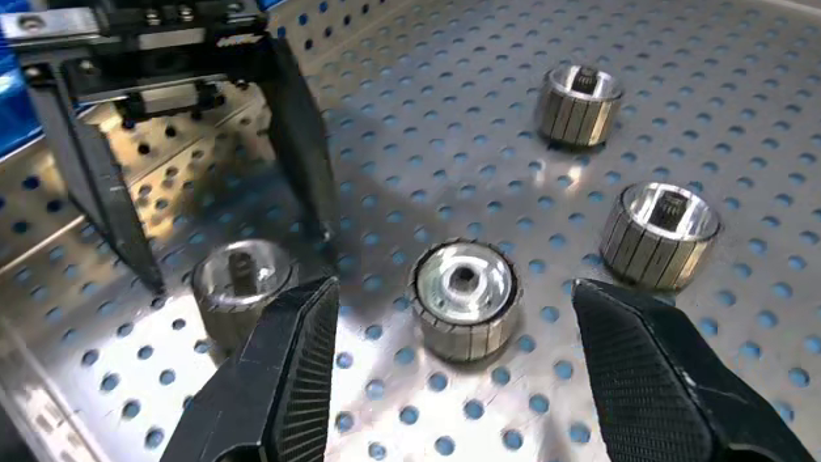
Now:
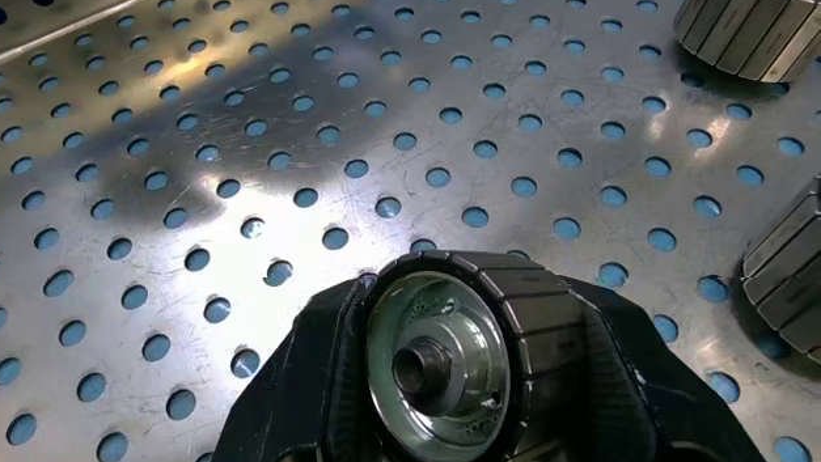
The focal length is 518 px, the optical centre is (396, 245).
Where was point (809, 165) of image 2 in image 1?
[624, 186]
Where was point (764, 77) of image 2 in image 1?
[589, 142]
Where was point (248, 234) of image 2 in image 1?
hidden
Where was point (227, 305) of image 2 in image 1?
hidden
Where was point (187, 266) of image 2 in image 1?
hidden
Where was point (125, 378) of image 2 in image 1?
hidden
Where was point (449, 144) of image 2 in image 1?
[424, 213]
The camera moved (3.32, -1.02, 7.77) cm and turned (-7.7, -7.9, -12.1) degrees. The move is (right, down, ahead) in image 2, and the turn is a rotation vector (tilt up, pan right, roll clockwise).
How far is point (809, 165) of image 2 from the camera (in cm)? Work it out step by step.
In image 1: (624, 186)
Lens distortion: small
Corrected for the turn = (624, 186) rotated by (7.7, 7.9, 12.1) degrees = (737, 170)
Disparity in x = 737 − 809 = -72 px
Pixels from centre = 737 − 396 = 341 px
Depth = (focal length × move right − pixels from centre × move ahead) ÷ disparity = (518 × 3.32 − 341 × 7.77) ÷ (-72) = (1719.76 − 2649.57) ÷ (-72) = -929.81 ÷ (-72) = 12.9 cm
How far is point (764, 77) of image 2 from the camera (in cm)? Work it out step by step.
In image 1: (589, 142)
Lens distortion: small
Corrected for the turn = (589, 142) rotated by (7.7, 7.9, 12.1) degrees = (710, 114)
Disparity in x = 710 − 764 = -54 px
Pixels from centre = 710 − 396 = 314 px
Depth = (focal length × move right − pixels from centre × move ahead) ÷ disparity = (518 × 3.32 − 314 × 7.77) ÷ (-54) = (1719.76 − 2439.78) ÷ (-54) = -720.02 ÷ (-54) = 13.3 cm
